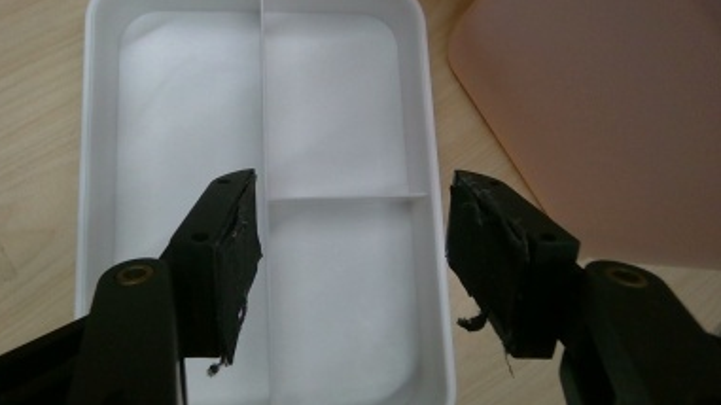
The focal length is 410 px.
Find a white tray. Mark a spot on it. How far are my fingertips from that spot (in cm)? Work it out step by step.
Where the fingertips would meet: at (354, 209), depth: about 11.4 cm
White tray: at (182, 12), depth: about 21.6 cm
Ahead = object depth - fingertip depth = 21.6 - 11.4 = 10.2 cm
Right of the fingertips: about -8.2 cm
Down from the fingertips: about -9.7 cm
Straight-line distance = sqrt(ahead^2 + right^2 + down^2) = sqrt(10.2^2 + (-8.2)^2 + (-9.7)^2) = 16.3 cm
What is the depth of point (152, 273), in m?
0.07
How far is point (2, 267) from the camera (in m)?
0.19
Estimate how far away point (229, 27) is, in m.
0.22
